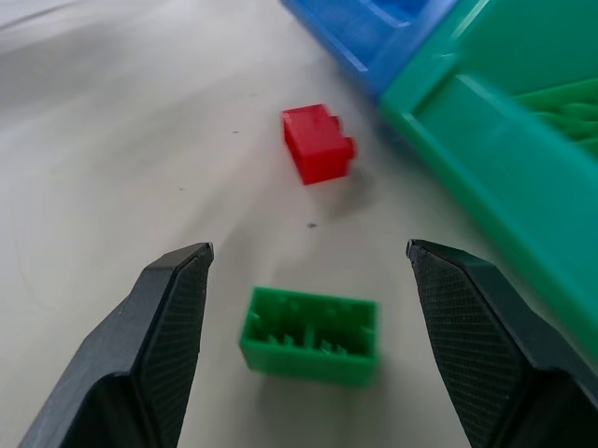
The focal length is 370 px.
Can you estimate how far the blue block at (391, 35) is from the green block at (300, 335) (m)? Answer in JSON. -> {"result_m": 0.108}
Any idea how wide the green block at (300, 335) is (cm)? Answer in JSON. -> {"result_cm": 3.3}
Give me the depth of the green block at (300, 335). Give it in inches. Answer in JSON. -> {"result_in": 4.0}
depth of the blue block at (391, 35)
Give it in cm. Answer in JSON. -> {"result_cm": 13.1}
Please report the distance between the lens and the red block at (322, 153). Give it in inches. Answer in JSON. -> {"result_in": 5.7}
